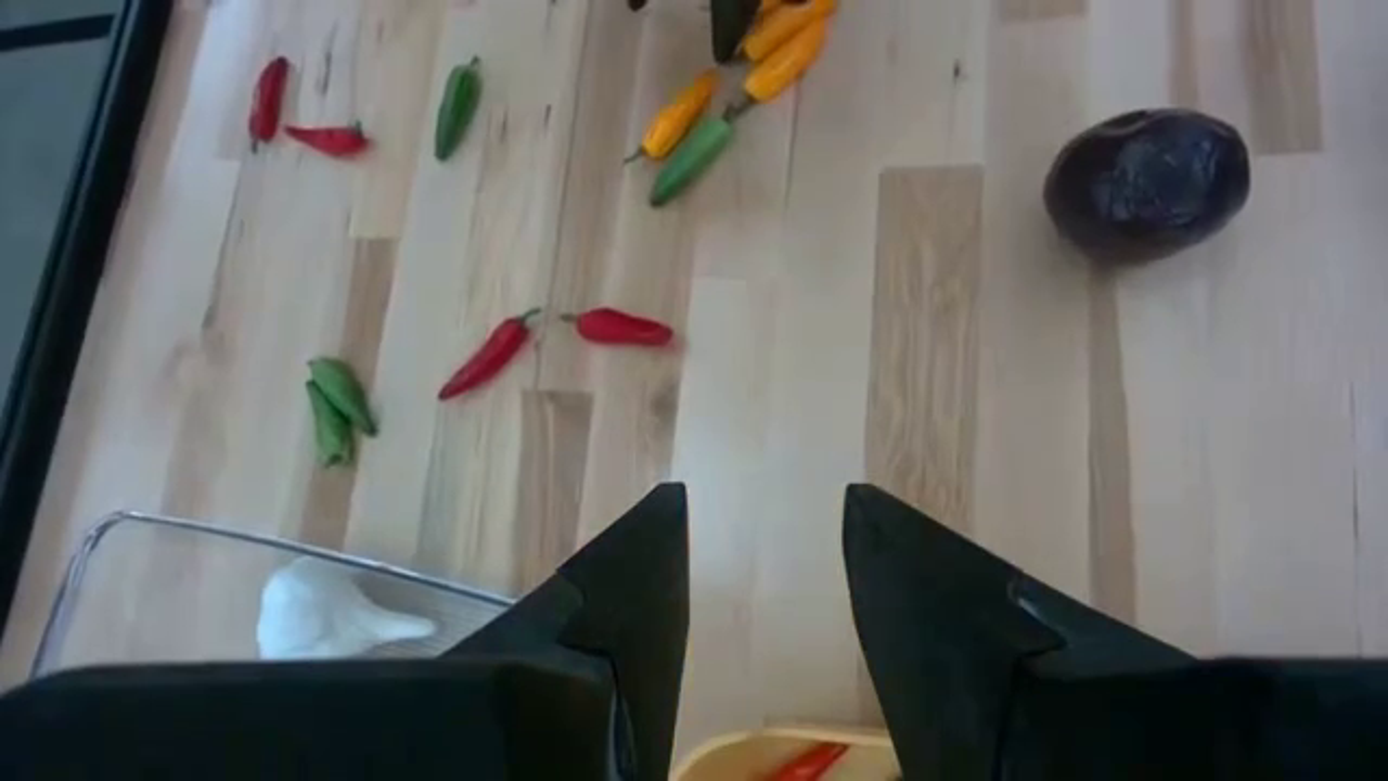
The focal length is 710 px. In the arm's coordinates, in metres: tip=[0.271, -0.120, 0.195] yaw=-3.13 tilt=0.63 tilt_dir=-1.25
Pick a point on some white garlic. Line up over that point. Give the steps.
White garlic: pixel (319, 621)
Spot straight below the gripper: (830, 556)
Offset right in the picture ~ -0.220 m
Offset up in the picture ~ -0.027 m
Picture right, in the arm's axes = (cos(yaw), sin(yaw)) = (cos(-3.13), sin(-3.13)) = (-1.000, -0.012)
Picture up, in the arm's axes = (-sin(yaw), cos(yaw)) = (0.012, -1.000)
Move = offset right * picture right + offset up * picture up = -0.220 * (-1.000, -0.012) + (-0.027) * (0.012, -1.000) = (0.220, 0.030) m
Target = tip + move = (0.271, -0.120) + (0.220, 0.030) = (0.491, -0.090) m
Distance to move = sqrt(0.220**2 + 0.030**2) = 0.222 m
Lined up before the move (within 0.02 m)? 0.222 >= 0.02, so no
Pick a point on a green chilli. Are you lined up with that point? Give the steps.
Green chilli: pixel (701, 148)
Spot straight below the gripper: (830, 556)
Offset right in the picture ~ -0.053 m
Offset up in the picture ~ 0.197 m
Picture right, in the arm's axes = (cos(yaw), sin(yaw)) = (cos(-3.13), sin(-3.13)) = (-1.000, -0.012)
Picture up, in the arm's axes = (-sin(yaw), cos(yaw)) = (0.012, -1.000)
Move = offset right * picture right + offset up * picture up = -0.053 * (-1.000, -0.012) + 0.197 * (0.012, -1.000) = (0.055, -0.196) m
Target = tip + move = (0.271, -0.120) + (0.055, -0.196) = (0.326, -0.316) m
Distance to move = sqrt(0.055**2 + (-0.196)**2) = 0.204 m
Lined up (within 0.02 m)? 0.204 >= 0.02, so no
